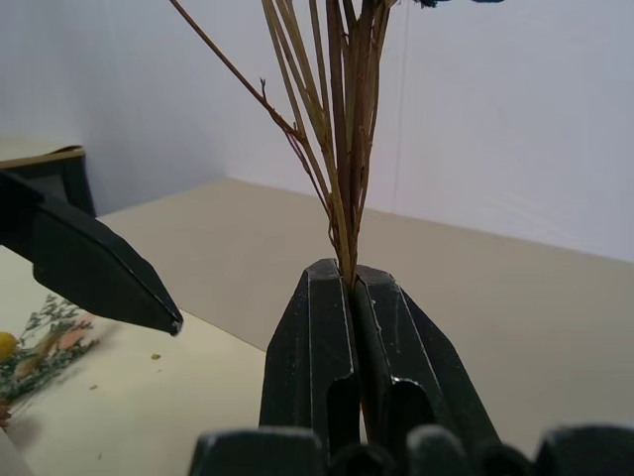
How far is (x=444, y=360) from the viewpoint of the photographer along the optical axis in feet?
0.208

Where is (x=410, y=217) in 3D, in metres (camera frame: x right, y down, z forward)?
(0.157, -0.032, 0.629)

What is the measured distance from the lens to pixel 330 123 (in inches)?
3.40

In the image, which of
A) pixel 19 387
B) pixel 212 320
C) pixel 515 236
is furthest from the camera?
pixel 515 236

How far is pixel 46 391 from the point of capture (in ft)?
1.041

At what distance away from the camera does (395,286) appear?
0.079 m

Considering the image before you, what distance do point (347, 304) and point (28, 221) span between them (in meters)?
0.110

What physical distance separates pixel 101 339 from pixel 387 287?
38.2 cm

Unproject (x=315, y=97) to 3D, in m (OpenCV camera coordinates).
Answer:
(0.001, -0.030, 0.085)

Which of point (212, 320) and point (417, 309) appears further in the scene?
point (212, 320)

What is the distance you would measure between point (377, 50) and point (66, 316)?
420 mm

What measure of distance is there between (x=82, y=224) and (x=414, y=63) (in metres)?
0.532

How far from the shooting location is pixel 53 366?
1.071ft

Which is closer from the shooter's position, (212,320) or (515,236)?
(212,320)

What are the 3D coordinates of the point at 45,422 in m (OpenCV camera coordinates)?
(-0.202, 0.139, 0.290)

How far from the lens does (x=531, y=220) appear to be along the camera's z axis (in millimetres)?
518

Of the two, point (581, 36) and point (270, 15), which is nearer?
point (270, 15)

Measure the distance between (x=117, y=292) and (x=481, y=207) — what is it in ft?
1.740

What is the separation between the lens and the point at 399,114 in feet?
1.907

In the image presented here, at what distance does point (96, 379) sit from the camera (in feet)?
1.089

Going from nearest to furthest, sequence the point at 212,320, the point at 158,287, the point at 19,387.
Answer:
1. the point at 158,287
2. the point at 19,387
3. the point at 212,320

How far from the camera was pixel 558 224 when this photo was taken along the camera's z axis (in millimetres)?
500
